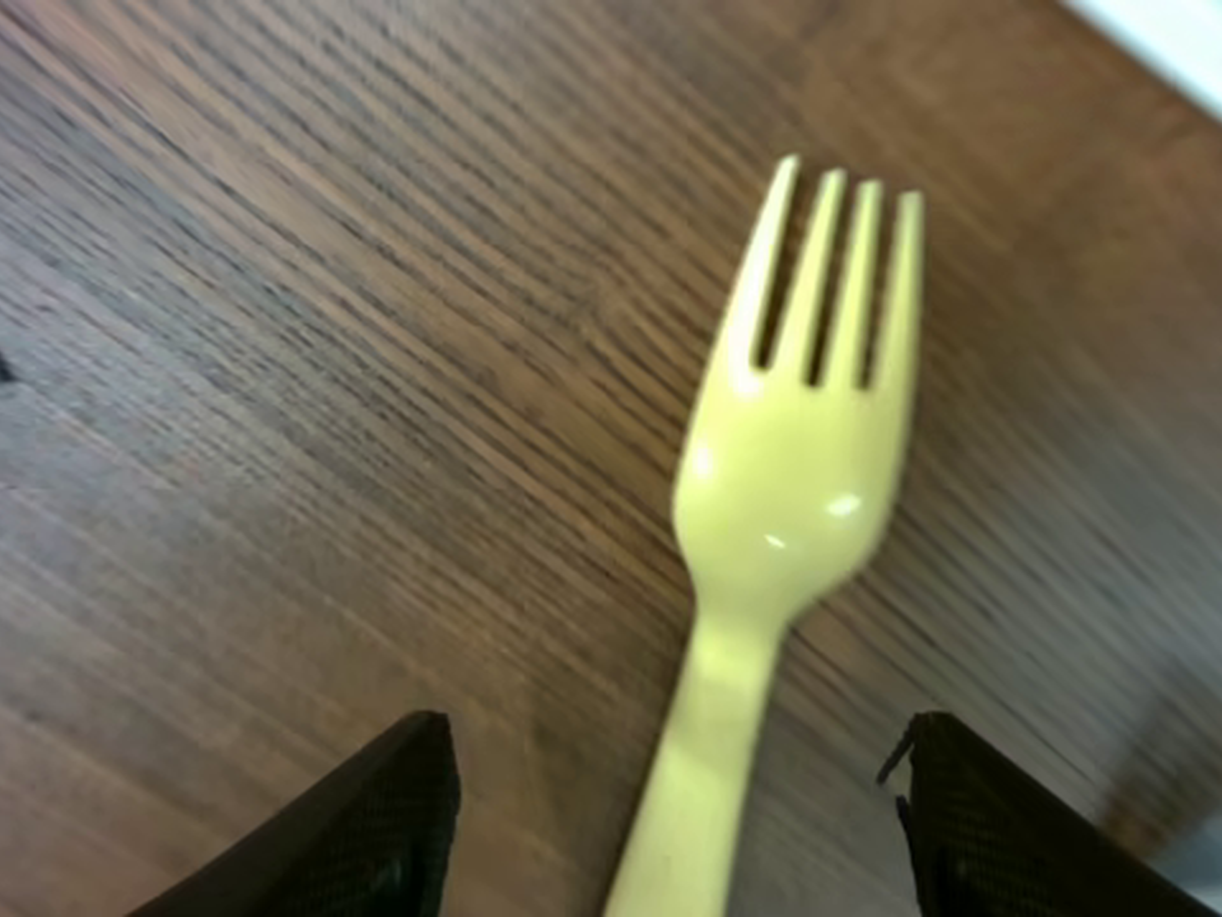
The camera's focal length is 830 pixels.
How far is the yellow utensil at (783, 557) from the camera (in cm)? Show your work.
True span: about 2.3 cm
Endpoints: (678, 531), (851, 574)
Span in the image = sqrt((851 - 678)^2 + (574 - 531)^2) = 178 px
Depth = focal length * true span / span in the image = 830 * 2.3 / 178 = 10.7 cm
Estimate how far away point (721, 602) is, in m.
0.11
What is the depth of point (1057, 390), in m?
0.11
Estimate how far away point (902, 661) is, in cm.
12.1
